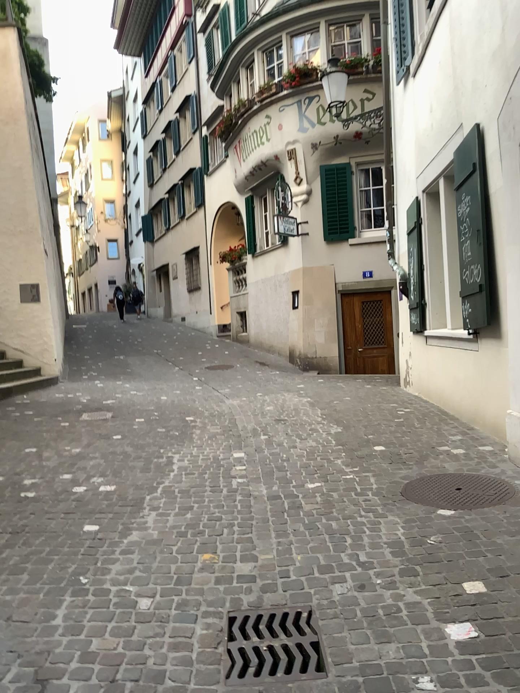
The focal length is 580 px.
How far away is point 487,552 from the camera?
2.83m

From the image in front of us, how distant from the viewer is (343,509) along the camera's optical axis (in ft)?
11.7

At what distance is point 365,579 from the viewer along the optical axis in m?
2.68

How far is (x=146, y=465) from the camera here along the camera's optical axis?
4590 mm

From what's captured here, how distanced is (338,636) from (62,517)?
1.99 meters

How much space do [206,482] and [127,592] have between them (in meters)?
1.57

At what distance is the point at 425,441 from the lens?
492cm

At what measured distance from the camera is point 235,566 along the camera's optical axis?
288 centimetres

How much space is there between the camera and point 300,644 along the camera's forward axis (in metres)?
2.23

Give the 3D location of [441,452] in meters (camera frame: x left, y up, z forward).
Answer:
(-1.45, -0.90, 4.59)

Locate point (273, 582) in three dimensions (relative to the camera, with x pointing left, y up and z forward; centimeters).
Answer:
(-7, -115, 272)

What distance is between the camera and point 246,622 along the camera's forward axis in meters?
2.40

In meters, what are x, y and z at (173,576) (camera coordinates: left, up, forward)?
(0.41, -1.14, 2.77)

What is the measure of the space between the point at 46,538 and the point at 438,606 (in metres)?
2.10

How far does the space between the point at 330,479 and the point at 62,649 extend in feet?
7.65

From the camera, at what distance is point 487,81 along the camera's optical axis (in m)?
4.33
